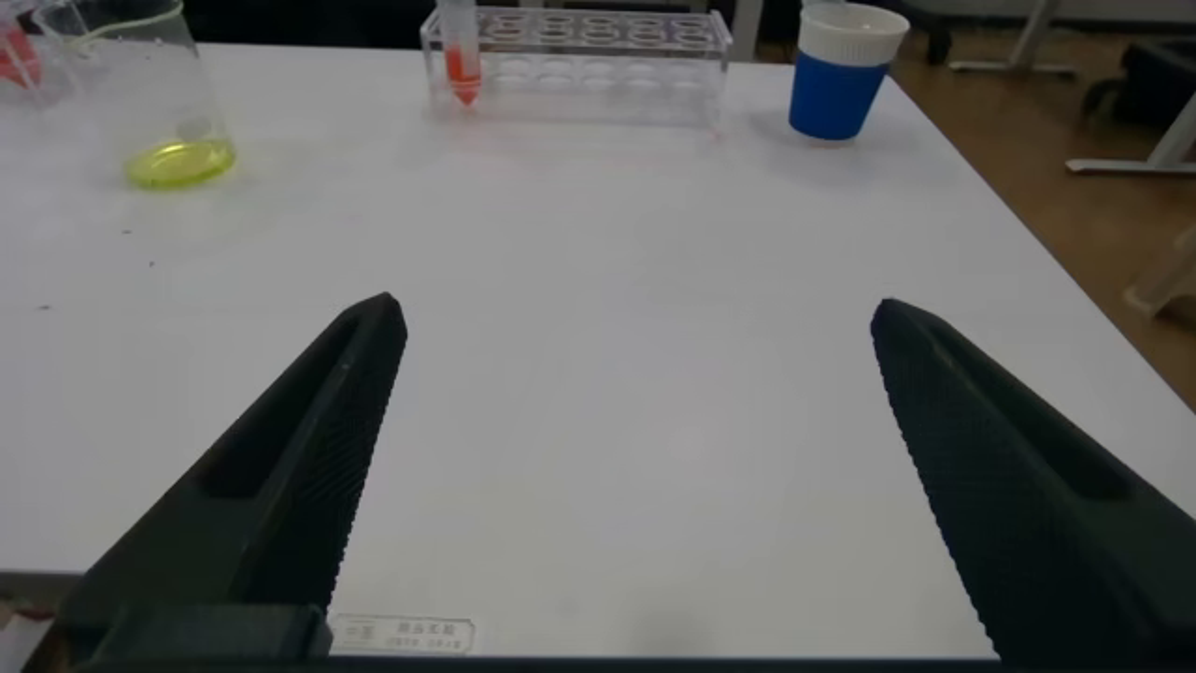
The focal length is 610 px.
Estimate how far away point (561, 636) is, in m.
0.218
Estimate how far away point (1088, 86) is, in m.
2.559
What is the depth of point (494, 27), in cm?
53.0
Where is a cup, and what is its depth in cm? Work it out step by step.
Location: (849, 40)
Edge pixels: (797, 66), (882, 77)
Apparent span = √((882 − 797)² + (77 − 66)²) = 86 px
Physical span ≈ 6.2 cm
Distance = focal length × physical span ÷ apparent span = 610 × 6.2 ÷ 86 = 44.0 cm
